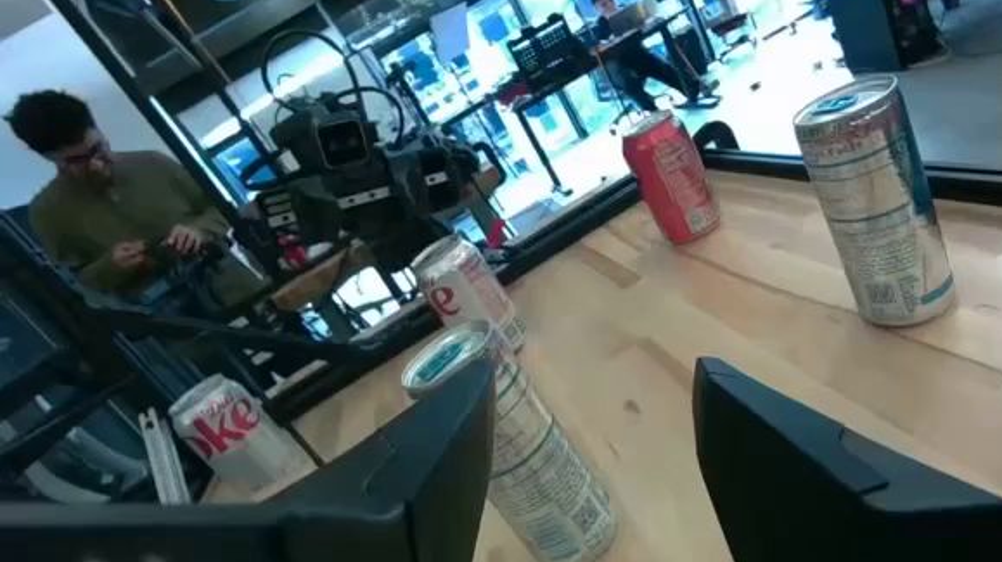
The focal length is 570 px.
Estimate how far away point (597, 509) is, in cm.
29.7
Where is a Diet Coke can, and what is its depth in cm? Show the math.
Pixel: (251, 452)
Edge pixels: (191, 389), (277, 479)
Apparent size = sqrt((277 - 191)^2 + (479 - 389)^2) = 124 px
Actual size: about 11.4 cm
Distance from the camera = focal length * actual size / apparent size = 570 * 11.4 / 124 = 52.4 cm
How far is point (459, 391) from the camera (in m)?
0.090
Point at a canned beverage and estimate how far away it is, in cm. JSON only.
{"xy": [855, 137], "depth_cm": 28.1}
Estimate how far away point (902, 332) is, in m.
0.328
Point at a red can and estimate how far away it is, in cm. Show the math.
Pixel: (660, 149)
Edge pixels: (645, 119), (698, 237)
Apparent size = sqrt((698 - 645)^2 + (237 - 119)^2) = 129 px
Actual size: about 12.7 cm
Distance from the camera = focal length * actual size / apparent size = 570 * 12.7 / 129 = 56.1 cm
